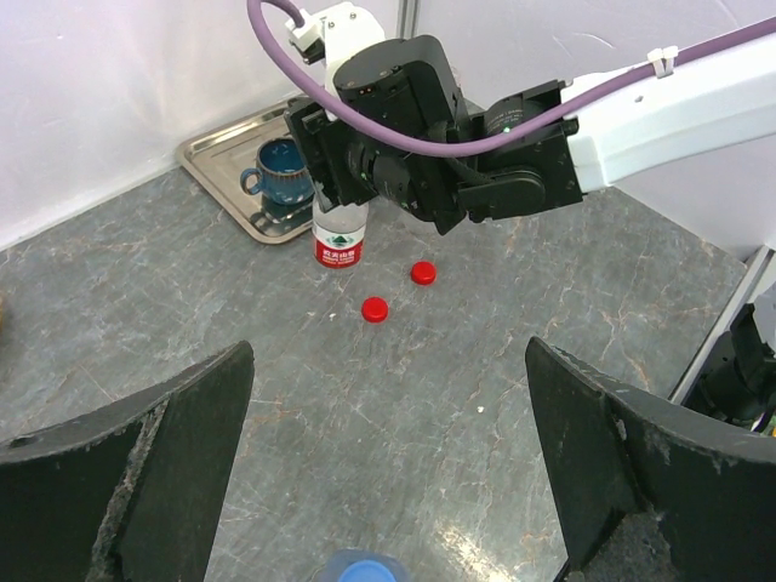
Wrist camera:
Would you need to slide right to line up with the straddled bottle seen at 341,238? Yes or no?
No.
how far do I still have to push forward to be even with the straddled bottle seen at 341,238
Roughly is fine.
31 centimeters.
